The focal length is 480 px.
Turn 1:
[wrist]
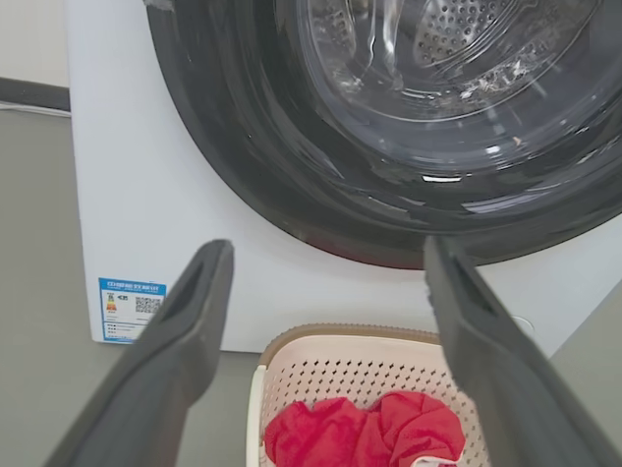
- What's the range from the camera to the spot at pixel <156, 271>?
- 0.503 meters
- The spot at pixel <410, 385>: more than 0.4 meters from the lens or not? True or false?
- true
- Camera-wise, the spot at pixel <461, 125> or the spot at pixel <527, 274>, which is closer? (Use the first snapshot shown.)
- the spot at pixel <461, 125>
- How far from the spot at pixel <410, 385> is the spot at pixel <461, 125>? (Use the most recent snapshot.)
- 0.304 meters
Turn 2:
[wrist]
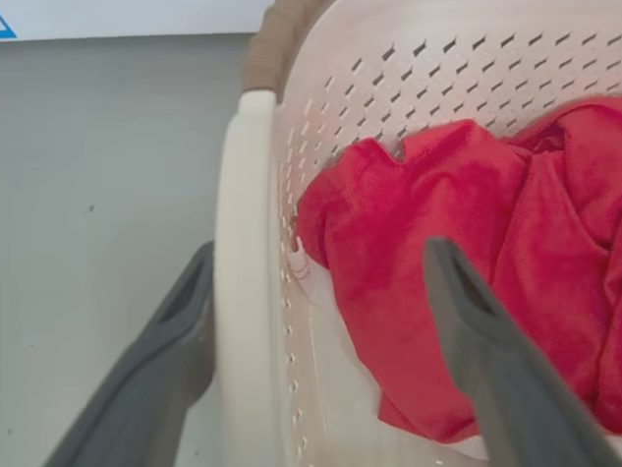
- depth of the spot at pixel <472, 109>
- 0.218 meters
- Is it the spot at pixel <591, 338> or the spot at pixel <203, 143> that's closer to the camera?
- the spot at pixel <591, 338>
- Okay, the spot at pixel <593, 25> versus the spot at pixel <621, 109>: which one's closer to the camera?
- the spot at pixel <593, 25>
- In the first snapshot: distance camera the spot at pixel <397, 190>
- 0.466 meters
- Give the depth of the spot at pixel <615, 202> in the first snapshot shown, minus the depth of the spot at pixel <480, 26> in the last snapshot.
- 0.314 meters
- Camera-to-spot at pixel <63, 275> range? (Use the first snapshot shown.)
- 0.660 meters
